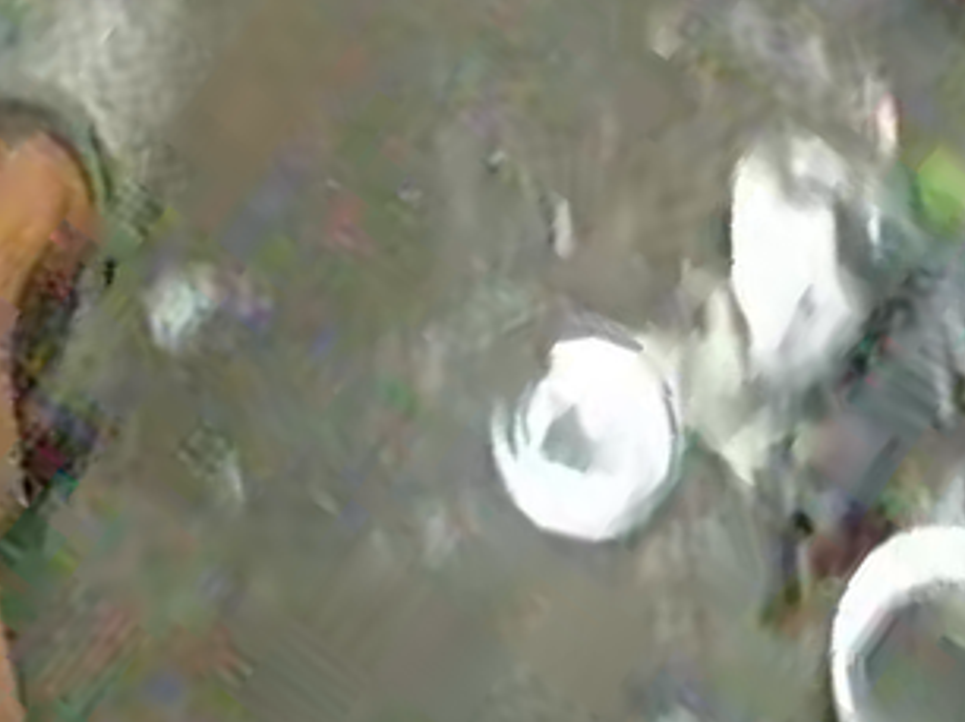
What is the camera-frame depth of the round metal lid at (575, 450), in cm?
94.4
